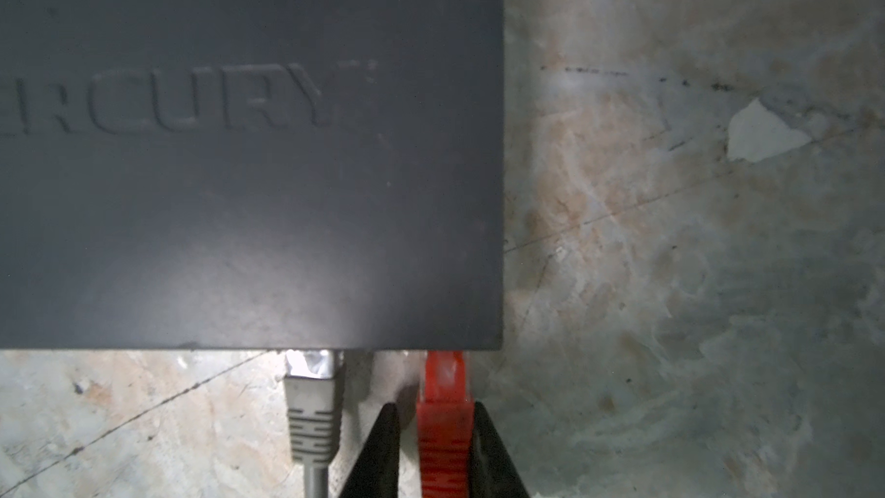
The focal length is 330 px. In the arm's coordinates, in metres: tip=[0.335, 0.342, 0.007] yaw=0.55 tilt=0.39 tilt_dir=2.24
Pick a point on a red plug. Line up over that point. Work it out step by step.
Red plug: at (443, 396)
Going straight down, the gripper lands at: (426, 421)
Offset right in the picture ≈ 0.004 m
Offset up in the picture ≈ 0.015 m
Picture right, in the arm's axes = (cos(yaw), sin(yaw)) = (cos(0.55), sin(0.55)) = (0.853, 0.523)
Picture up, in the arm's axes = (-sin(yaw), cos(yaw)) = (-0.523, 0.853)
Move = offset right × picture right + offset up × picture up = 0.004 × (0.853, 0.523) + 0.015 × (-0.523, 0.853) = (-0.004, 0.015) m
Target = tip + move = (0.335, 0.342) + (-0.004, 0.015) = (0.331, 0.357) m
Distance to move = √((-0.004)² + 0.015²) = 0.016 m
Lined up to begin with (within 0.02 m)? 0.016 < 0.02, so yes
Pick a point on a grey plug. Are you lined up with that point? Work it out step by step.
Grey plug: at (311, 401)
Going straight down, the gripper lands at: (426, 421)
Offset right in the picture ≈ -0.027 m
Offset up in the picture ≈ 0.014 m
Picture right, in the arm's axes = (cos(yaw), sin(yaw)) = (cos(0.55), sin(0.55)) = (0.853, 0.523)
Picture up, in the arm's axes = (-sin(yaw), cos(yaw)) = (-0.523, 0.853)
Move = offset right × picture right + offset up × picture up = -0.027 × (0.853, 0.523) + 0.014 × (-0.523, 0.853) = (-0.030, -0.002) m
Target = tip + move = (0.335, 0.342) + (-0.030, -0.002) = (0.305, 0.340) m
Distance to move = √((-0.030)² + (-0.002)²) = 0.030 m
Lined up (within 0.02 m)? 0.030 ≥ 0.02, so no
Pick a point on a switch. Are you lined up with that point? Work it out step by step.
Switch: at (228, 173)
Going straight down, the gripper lands at: (426, 421)
Offset right in the picture ≈ -0.041 m
Offset up in the picture ≈ 0.064 m
Picture right, in the arm's axes = (cos(yaw), sin(yaw)) = (cos(0.55), sin(0.55)) = (0.853, 0.523)
Picture up, in the arm's axes = (-sin(yaw), cos(yaw)) = (-0.523, 0.853)
Move = offset right × picture right + offset up × picture up = -0.041 × (0.853, 0.523) + 0.064 × (-0.523, 0.853) = (-0.068, 0.033) m
Target = tip + move = (0.335, 0.342) + (-0.068, 0.033) = (0.267, 0.375) m
Distance to move = √((-0.068)² + 0.033²) = 0.076 m
Lined up (within 0.02 m)? 0.076 ≥ 0.02, so no
